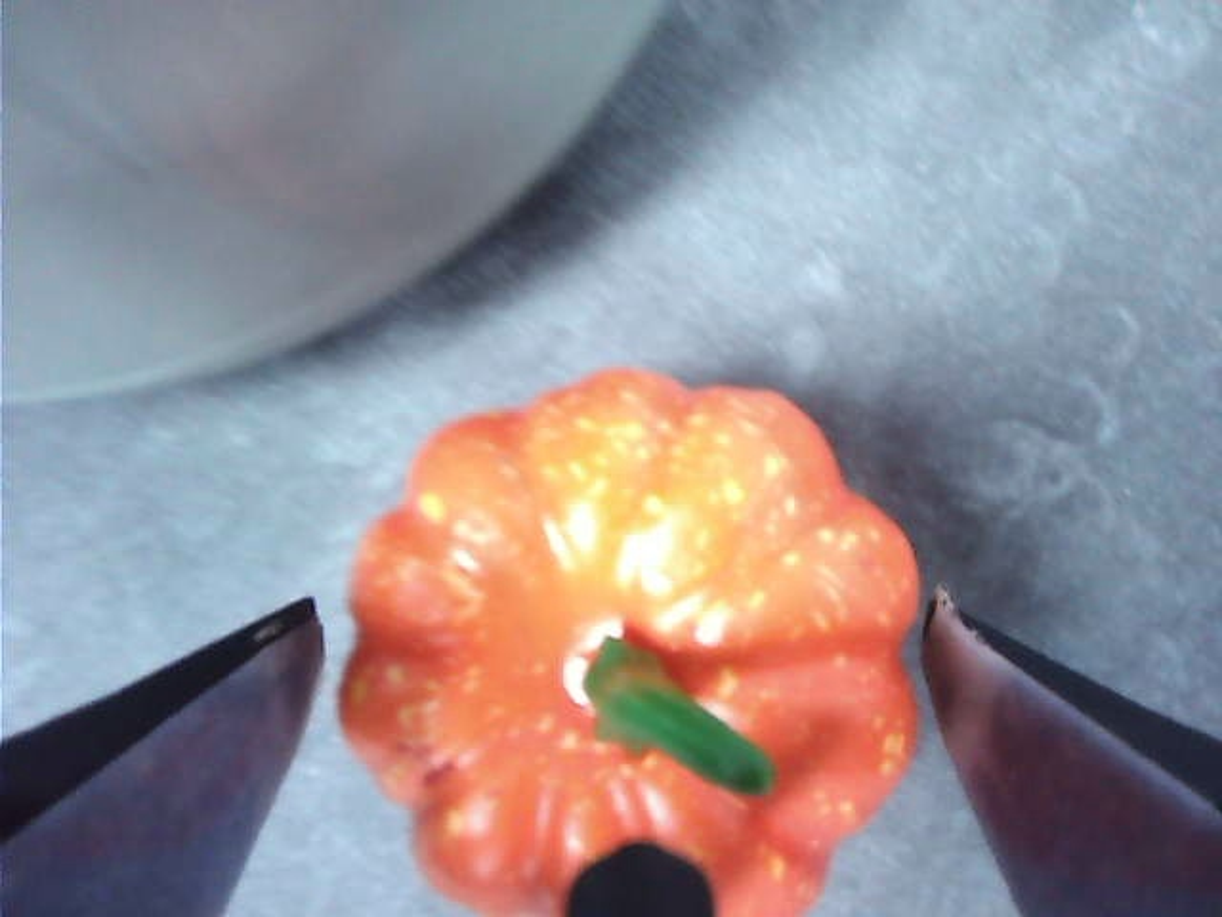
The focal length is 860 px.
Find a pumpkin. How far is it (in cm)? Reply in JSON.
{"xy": [631, 574], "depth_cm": 10.5}
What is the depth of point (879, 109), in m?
0.17
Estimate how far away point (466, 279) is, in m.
0.18
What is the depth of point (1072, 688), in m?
0.09
